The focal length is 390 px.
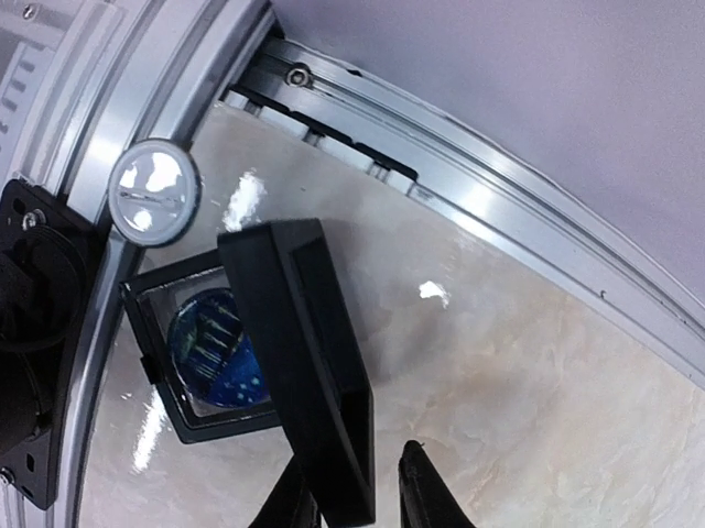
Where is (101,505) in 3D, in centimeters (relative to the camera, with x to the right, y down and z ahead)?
(-14.7, 14.1, 16.3)

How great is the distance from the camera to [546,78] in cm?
10.3

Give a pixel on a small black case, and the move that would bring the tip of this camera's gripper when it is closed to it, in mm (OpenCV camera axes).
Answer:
[177, 413], offset (-71, 8, 41)

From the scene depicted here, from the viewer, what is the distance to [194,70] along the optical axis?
0.433ft

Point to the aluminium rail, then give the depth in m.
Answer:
[441,182], 0.181 m

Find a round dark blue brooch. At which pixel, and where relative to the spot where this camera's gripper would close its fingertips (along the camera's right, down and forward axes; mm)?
(215, 352), offset (-51, -19, 37)

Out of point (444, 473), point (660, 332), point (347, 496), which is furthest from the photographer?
point (660, 332)

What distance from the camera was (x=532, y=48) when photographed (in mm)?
94

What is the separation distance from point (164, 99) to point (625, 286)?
24.7 cm

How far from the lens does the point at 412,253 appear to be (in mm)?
138

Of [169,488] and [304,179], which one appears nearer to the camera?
[304,179]

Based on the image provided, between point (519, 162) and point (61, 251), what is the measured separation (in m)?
0.217

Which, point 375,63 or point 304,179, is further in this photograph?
point 375,63

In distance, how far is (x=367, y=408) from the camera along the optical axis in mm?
124

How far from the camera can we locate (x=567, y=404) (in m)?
0.143

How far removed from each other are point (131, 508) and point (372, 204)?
20.5 cm

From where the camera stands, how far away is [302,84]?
0.593ft

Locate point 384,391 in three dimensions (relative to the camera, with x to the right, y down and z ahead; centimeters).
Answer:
(1.2, 4.9, 14.4)

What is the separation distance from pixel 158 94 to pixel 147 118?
11 millimetres

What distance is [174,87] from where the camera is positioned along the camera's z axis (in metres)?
0.133

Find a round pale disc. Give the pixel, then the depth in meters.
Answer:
(155, 193), 0.136 meters
